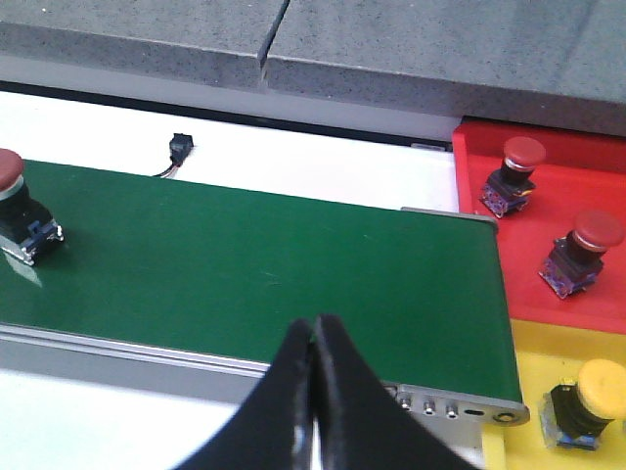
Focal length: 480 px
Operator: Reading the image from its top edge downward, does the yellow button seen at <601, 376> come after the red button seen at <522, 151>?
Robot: Yes.
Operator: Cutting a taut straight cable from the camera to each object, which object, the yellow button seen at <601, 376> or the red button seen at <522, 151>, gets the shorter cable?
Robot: The yellow button.
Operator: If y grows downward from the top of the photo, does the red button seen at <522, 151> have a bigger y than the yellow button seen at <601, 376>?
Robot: No.
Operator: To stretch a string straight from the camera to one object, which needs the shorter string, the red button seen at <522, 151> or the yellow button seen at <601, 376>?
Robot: The yellow button.
